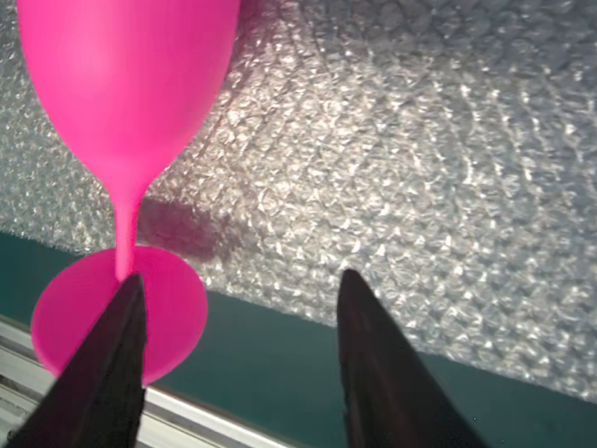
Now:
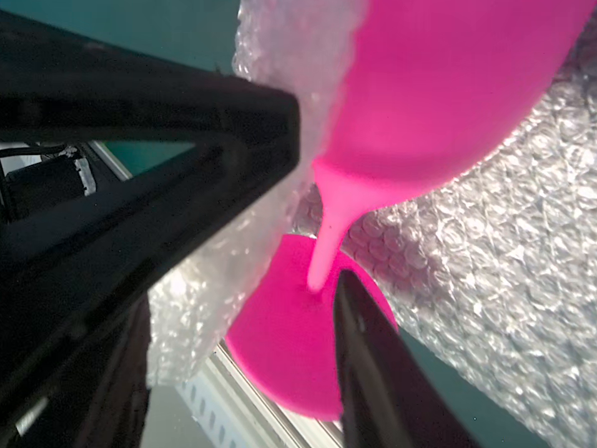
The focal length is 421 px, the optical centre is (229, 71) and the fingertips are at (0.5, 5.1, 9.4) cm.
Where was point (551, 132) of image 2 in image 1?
[313, 96]
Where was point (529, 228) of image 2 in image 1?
[317, 173]
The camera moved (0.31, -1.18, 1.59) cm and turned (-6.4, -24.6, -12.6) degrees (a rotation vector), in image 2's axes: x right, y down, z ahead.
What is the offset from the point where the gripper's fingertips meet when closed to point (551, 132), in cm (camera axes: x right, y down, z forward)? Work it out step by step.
Same point in image 1: (313, 96)
Lens distortion: small
Without the rotation = (313, 96) rotated by (6.4, 24.6, 12.6) degrees = (527, 93)
Disparity in y = 93 - 132 = -39 px
Pixels from centre = 93 - 71 = 22 px
Depth = (focal length * move down - pixels from centre * move ahead) / disparity = (421 * (-1.18) - 22 * 1.59) / (-39) = (-496.78 - 34.98) / (-39) = -531.76 / (-39) = 13.6 cm
Right of the camera = (x - centre x) * depth / focal length = (551 - 229) * 13.6 / 421 = 10.4 cm
Down from the camera = (y - centre y) * depth / focal length = (132 - 71) * 13.6 / 421 = 2.0 cm
Offset = (right, down, depth) - fingertips = (10.4, 2.0, 13.6) - (0.5, 5.1, 9.4) = (9.9, -3.1, 4.2) cm
If I closed now, would that point be between the fingertips? no
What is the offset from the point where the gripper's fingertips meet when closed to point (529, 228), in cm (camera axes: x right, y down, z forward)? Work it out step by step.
Same point in image 1: (317, 173)
Lens distortion: small
Without the rotation = (317, 173) rotated by (6.4, 24.6, 12.6) degrees = (506, 181)
Disparity in y = 181 - 228 = -47 px
Pixels from centre = 181 - 71 = 110 px
Depth = (focal length * move down - pixels from centre * move ahead) / disparity = (421 * (-1.18) - 110 * 1.59) / (-47) = (-496.78 - 174.9) / (-47) = -671.68 / (-47) = 14.3 cm
Right of the camera ≈ 10.2 cm
Down from the camera ≈ 5.0 cm
Offset = (right, down, depth) - fingertips = (10.2, 5.0, 14.3) - (0.5, 5.1, 9.4) = (9.7, -0.1, 4.9) cm
If I closed now, would that point be between the fingertips? no
